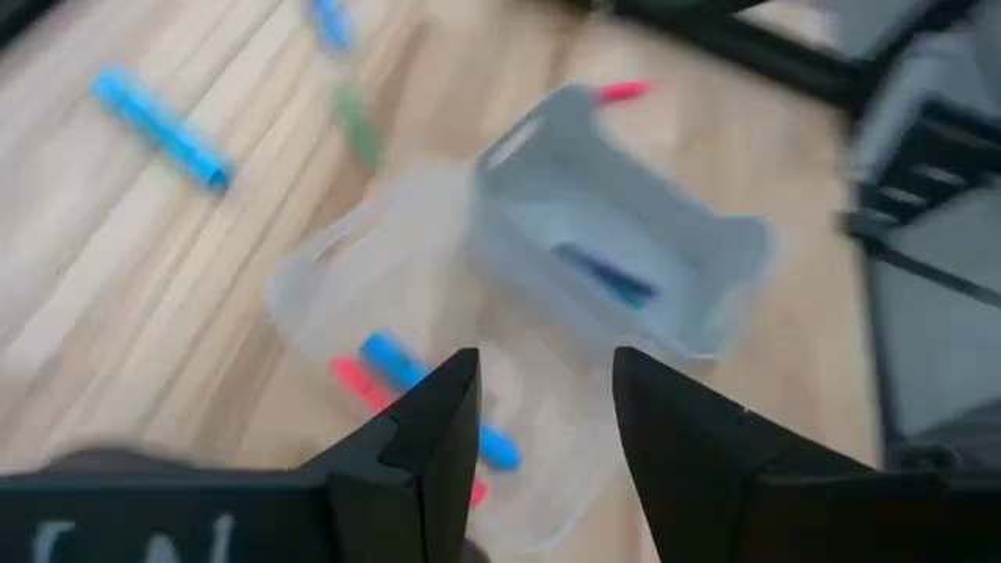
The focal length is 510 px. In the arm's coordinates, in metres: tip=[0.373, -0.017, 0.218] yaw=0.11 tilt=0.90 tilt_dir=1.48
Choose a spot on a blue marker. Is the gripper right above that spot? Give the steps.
Blue marker: pixel (122, 94)
Spot straight below the gripper: (427, 505)
Offset right in the picture ≈ -0.241 m
Offset up in the picture ≈ 0.257 m
Picture right, in the arm's axes = (cos(yaw), sin(yaw)) = (cos(0.11), sin(0.11)) = (0.994, 0.110)
Picture up, in the arm's axes = (-sin(yaw), cos(yaw)) = (-0.110, 0.994)
Move = offset right × picture right + offset up × picture up = -0.241 × (0.994, 0.110) + 0.257 × (-0.110, 0.994) = (-0.268, 0.229) m
Goal = tip + move = (0.373, -0.017) + (-0.268, 0.229) = (0.105, 0.212) m
Length of the move = √((-0.268)² + 0.229²) = 0.353 m
Lined up (within 0.02 m)? 0.353 ≥ 0.02, so no
